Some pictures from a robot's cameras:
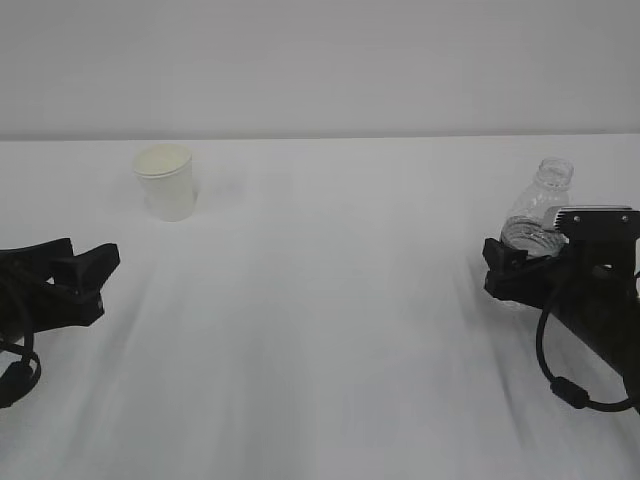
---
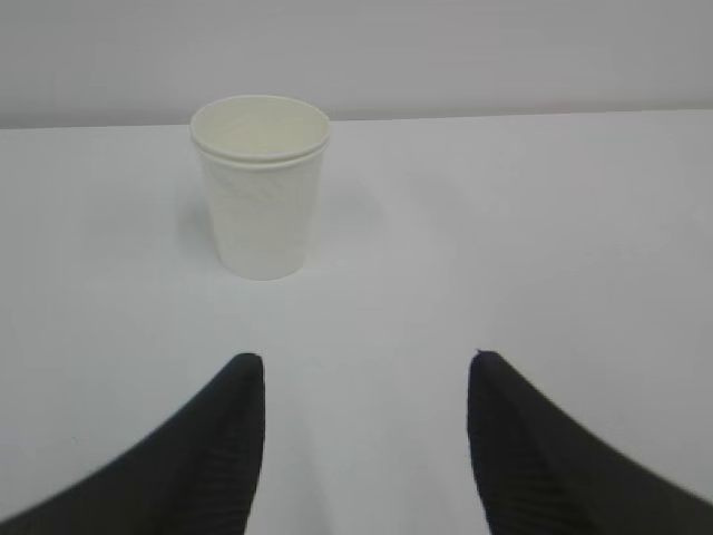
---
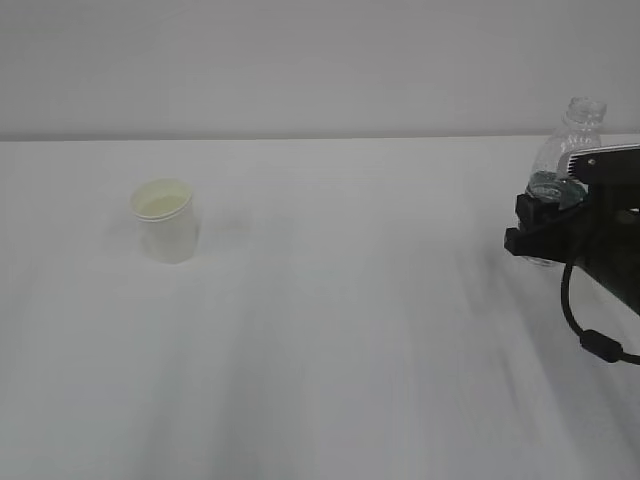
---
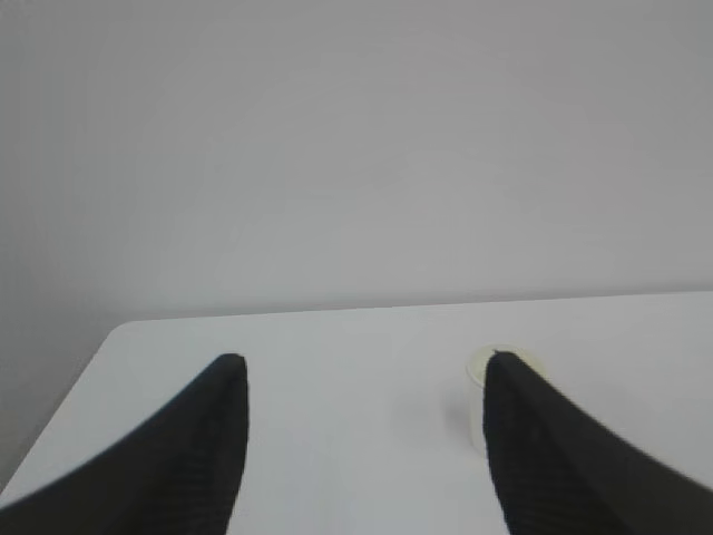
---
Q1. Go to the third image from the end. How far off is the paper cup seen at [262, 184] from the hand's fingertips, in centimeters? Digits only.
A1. 16.6

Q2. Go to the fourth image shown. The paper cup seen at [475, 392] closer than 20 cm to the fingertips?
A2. no

